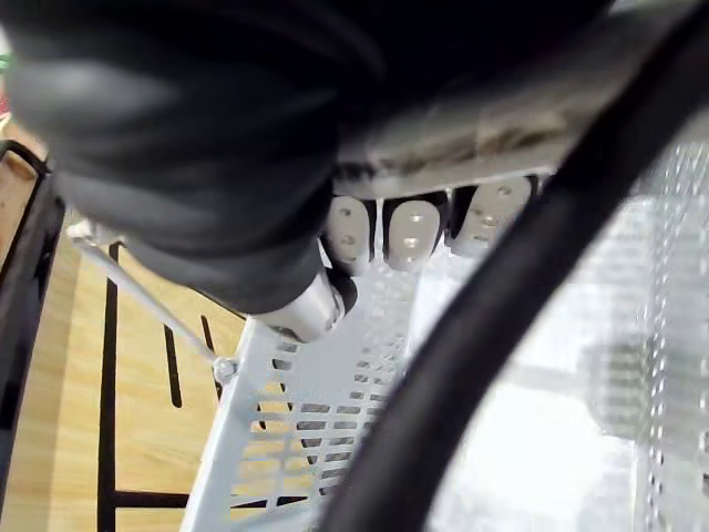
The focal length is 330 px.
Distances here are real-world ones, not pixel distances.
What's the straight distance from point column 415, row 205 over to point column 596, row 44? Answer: 1.8 inches
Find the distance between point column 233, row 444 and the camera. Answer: 7.0 inches
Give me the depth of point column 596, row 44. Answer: 1.8 inches
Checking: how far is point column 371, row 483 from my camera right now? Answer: 1.5 inches
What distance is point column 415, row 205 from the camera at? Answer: 3.4 inches
